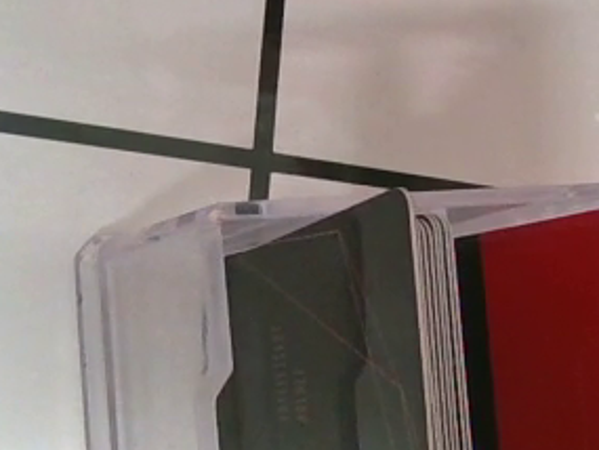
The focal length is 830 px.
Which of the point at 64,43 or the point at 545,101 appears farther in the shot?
the point at 545,101

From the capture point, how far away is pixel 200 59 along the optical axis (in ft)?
0.561

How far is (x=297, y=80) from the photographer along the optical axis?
6.90 inches

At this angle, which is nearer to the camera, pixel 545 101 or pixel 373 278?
pixel 373 278

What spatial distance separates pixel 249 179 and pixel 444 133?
0.045 m

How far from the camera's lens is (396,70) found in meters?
0.181

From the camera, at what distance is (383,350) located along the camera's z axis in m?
0.093

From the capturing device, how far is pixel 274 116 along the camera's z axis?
17.3 centimetres

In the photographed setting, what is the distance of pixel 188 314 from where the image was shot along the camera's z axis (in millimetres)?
159

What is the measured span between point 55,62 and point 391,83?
6.7cm

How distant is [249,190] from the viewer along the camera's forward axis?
0.555 ft

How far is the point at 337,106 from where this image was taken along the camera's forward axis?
6.94 inches

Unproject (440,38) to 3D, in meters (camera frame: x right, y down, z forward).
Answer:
(0.031, -0.041, 0.185)

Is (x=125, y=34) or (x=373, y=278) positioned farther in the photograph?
(x=125, y=34)

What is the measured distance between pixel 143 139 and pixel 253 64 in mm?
27

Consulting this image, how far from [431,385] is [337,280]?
1.8cm

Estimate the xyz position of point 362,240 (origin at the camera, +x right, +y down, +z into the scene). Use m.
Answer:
(0.008, 0.002, 0.097)
